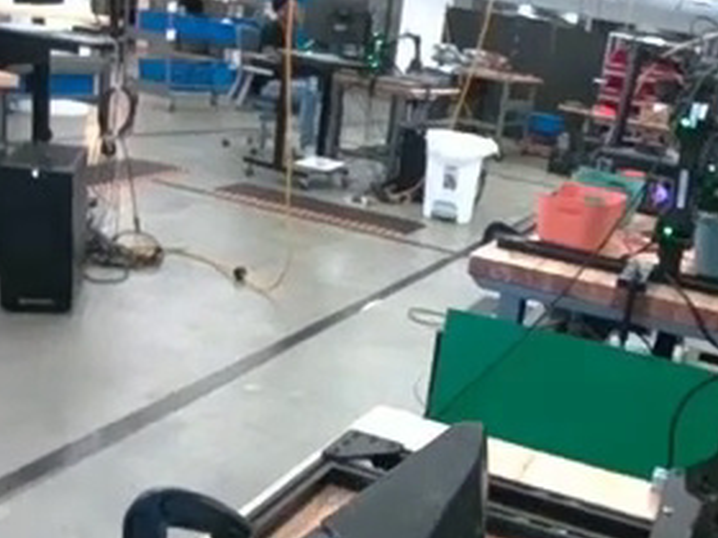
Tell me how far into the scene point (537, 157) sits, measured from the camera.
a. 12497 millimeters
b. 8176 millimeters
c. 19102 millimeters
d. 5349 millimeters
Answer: d.
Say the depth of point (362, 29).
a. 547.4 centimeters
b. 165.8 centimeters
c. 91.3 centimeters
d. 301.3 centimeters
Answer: a.
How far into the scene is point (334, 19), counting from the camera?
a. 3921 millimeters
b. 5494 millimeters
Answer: b.
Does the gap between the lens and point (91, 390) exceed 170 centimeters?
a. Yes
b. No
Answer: a.
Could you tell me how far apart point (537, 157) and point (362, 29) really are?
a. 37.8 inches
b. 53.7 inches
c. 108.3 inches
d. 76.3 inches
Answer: b.
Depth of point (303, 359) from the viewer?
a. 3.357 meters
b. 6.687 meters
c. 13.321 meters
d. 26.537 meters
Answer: a.
